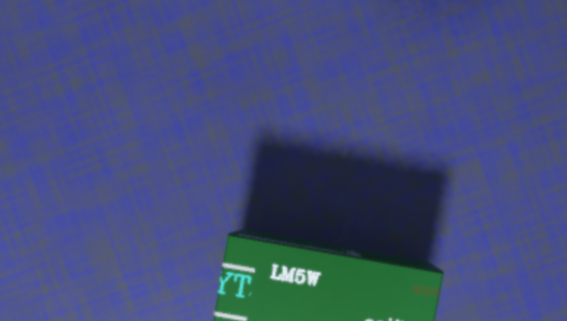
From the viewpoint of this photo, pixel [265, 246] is 224mm away.
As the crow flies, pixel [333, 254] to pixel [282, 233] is 44mm.
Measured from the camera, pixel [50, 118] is 273mm away.
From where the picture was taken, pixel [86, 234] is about 268mm away.
